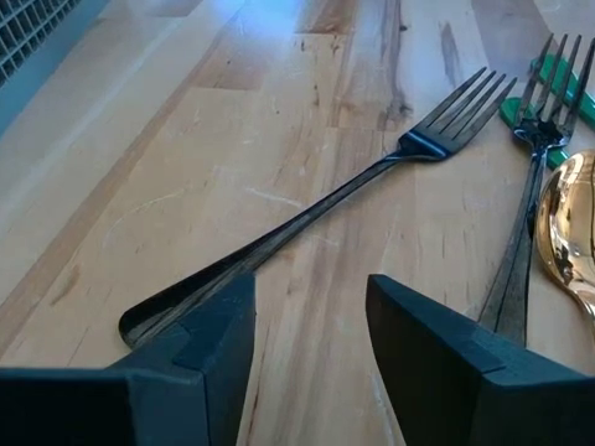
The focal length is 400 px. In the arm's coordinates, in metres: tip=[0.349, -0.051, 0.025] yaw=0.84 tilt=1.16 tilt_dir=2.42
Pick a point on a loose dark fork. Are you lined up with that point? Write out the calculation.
Loose dark fork: pixel (431, 143)
Going straight down, the gripper lands at: (301, 347)
Offset right in the picture ~ 0.066 m
Offset up in the picture ~ 0.096 m
Picture right, in the arm's axes = (cos(yaw), sin(yaw)) = (cos(0.84), sin(0.84)) = (0.667, 0.745)
Picture up, in the arm's axes = (-sin(yaw), cos(yaw)) = (-0.745, 0.667)
Move = offset right * picture right + offset up * picture up = 0.066 * (0.667, 0.745) + 0.096 * (-0.745, 0.667) = (-0.027, 0.113) m
New position = tip + move = (0.349, -0.051) + (-0.027, 0.113) = (0.322, 0.062) m
Distance to move = sqrt((-0.027)**2 + 0.113**2) = 0.116 m
Lined up (within 0.02 m)? 0.116 >= 0.02, so no
